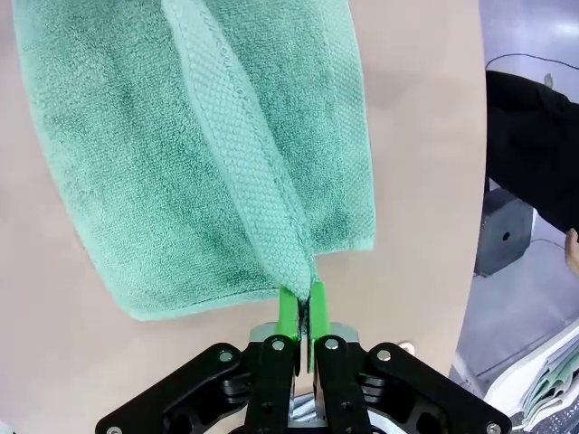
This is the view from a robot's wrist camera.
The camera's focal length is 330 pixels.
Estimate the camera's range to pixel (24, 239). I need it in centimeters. 16.8 cm
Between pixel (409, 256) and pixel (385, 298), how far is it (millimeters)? 40 mm
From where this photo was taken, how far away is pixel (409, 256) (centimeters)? 23.5 cm
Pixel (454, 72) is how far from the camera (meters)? 0.178 m
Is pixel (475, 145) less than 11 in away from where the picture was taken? yes
